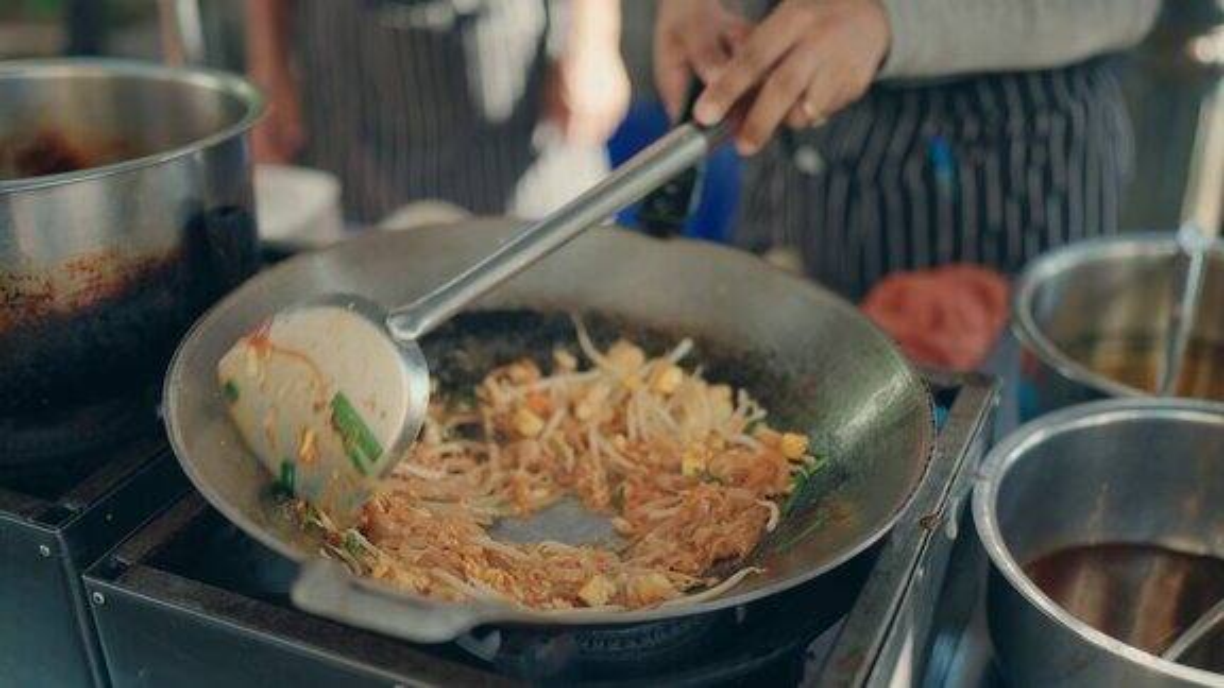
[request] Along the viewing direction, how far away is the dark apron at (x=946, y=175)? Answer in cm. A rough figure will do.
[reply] 163 cm
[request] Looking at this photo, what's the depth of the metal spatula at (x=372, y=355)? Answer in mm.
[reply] 1065 mm
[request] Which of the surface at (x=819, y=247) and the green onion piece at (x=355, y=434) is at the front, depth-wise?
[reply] the green onion piece at (x=355, y=434)
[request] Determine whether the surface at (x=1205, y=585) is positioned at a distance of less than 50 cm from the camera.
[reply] no
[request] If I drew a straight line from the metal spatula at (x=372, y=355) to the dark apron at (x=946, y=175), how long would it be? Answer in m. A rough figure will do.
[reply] 0.73 m
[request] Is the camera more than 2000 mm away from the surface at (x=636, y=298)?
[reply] no
